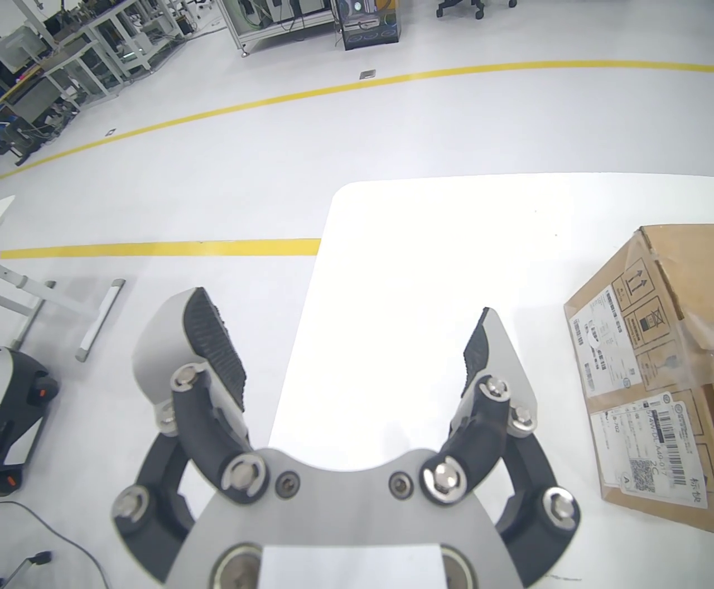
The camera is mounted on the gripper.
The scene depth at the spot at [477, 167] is 1.30 m.
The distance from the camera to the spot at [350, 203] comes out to 0.53 m.
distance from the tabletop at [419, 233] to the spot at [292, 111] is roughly 1.95 m
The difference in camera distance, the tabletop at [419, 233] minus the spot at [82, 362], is -0.81 m.
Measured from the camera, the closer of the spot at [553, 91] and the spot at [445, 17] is the spot at [553, 91].
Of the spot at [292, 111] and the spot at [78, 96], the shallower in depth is the spot at [292, 111].
